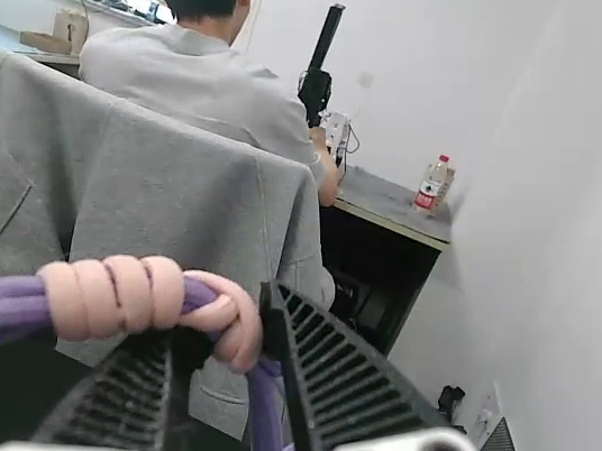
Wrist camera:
Q: The pink wrap at (122, 297) — depth? (in mm) Answer in JSON.
A: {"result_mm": 103}
Q: Depth reading at the spot at (163, 413)? (in mm) Answer in JSON.
A: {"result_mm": 92}
Q: depth from camera for the spot at (504, 44)
(in mm) Answer in JSON.
A: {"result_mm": 1815}
